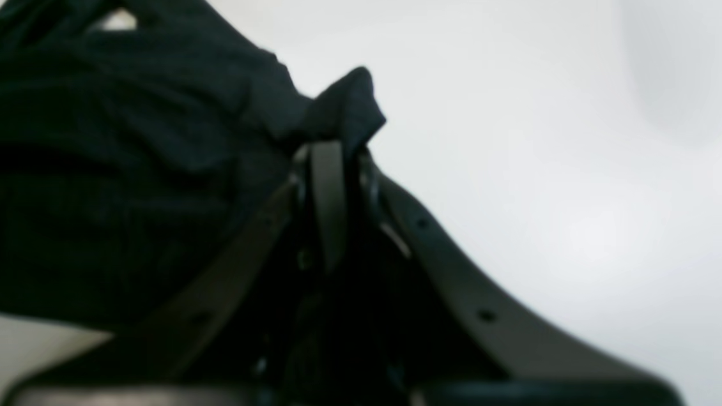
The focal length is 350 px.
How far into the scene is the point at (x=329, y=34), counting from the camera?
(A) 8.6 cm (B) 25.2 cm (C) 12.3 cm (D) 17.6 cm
(B)
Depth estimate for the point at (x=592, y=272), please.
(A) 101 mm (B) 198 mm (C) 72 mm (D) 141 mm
(B)
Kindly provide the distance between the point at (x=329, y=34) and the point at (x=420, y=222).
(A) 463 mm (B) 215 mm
(B)
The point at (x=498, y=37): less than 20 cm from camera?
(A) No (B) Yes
(A)
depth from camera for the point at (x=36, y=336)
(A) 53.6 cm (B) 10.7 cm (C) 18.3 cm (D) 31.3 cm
(C)
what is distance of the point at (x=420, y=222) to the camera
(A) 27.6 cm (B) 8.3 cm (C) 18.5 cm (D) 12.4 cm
(B)
